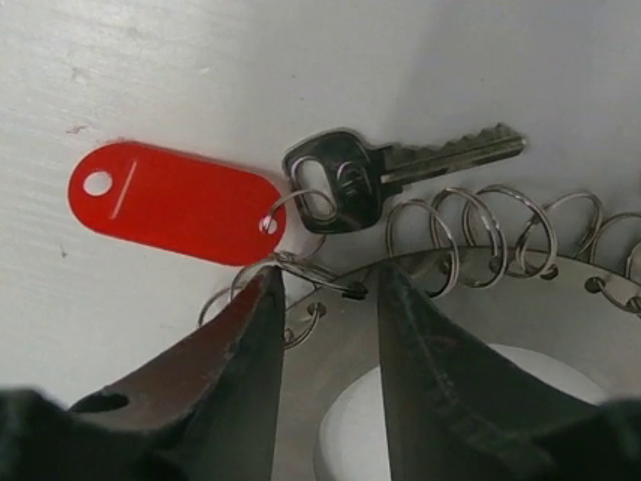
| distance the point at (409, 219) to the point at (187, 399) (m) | 0.08 |
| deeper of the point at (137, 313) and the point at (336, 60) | point at (137, 313) |
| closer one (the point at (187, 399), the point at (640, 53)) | point at (187, 399) |
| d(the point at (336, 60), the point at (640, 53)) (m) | 0.06 |
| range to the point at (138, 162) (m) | 0.15 |
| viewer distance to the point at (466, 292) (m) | 0.16 |
